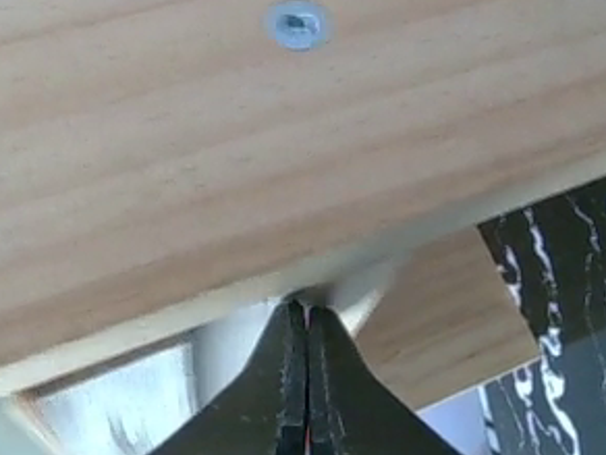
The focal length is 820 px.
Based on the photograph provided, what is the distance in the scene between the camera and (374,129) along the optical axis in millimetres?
122

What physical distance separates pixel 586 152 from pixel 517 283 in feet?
1.35

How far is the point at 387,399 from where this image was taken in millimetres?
98

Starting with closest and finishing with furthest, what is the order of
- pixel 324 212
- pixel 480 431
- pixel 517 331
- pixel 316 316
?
1. pixel 324 212
2. pixel 316 316
3. pixel 517 331
4. pixel 480 431

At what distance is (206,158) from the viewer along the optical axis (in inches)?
4.59

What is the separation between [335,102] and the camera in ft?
0.40

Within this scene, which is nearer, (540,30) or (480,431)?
(540,30)

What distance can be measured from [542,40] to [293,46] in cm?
4.1

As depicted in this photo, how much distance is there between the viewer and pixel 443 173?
0.395ft

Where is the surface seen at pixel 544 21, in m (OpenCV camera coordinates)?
(0.040, -0.034, 0.134)

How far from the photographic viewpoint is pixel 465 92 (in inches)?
4.98

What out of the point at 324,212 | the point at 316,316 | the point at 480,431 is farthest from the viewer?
the point at 480,431

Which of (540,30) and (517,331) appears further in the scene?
(517,331)

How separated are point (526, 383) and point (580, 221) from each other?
16.4cm

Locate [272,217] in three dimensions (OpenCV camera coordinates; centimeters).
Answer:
(-0.4, -0.2, 11.4)

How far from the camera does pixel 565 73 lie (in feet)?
0.43

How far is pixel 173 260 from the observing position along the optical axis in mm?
110

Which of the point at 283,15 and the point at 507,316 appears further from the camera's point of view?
the point at 507,316

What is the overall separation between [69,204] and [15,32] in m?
0.03

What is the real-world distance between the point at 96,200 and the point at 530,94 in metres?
0.07

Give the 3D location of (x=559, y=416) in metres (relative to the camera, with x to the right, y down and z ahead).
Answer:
(0.168, 0.124, 0.530)

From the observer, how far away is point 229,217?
0.11m

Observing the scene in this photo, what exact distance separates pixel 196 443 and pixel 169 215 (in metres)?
0.04
